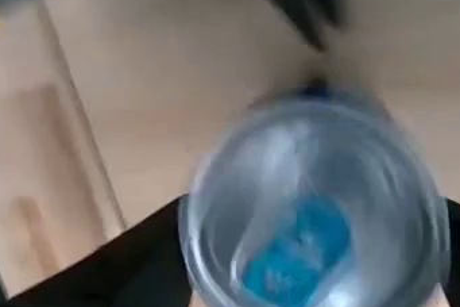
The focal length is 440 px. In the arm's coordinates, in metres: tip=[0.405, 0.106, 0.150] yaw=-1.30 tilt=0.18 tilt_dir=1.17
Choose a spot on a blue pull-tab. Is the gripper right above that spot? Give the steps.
Blue pull-tab: pixel (285, 272)
Going straight down, the gripper lands at: (325, 210)
Offset right in the image ≈ -0.006 m
Offset up in the image ≈ 0.000 m
Image right, in the arm's axes = (cos(yaw), sin(yaw)) = (cos(-1.30), sin(-1.30)) = (0.267, -0.964)
Image up, in the arm's axes = (-sin(yaw), cos(yaw)) = (0.964, 0.267)
Move = offset right × image right + offset up × image up = -0.006 × (0.267, -0.964) + 0.000 × (0.964, 0.267) = (-0.002, 0.006) m
Target = tip + move = (0.405, 0.106) + (-0.002, 0.006) = (0.403, 0.112) m
Length of the move = √((-0.002)² + 0.006²) = 0.006 m
Lined up (within 0.02 m)? 0.006 < 0.02, so yes
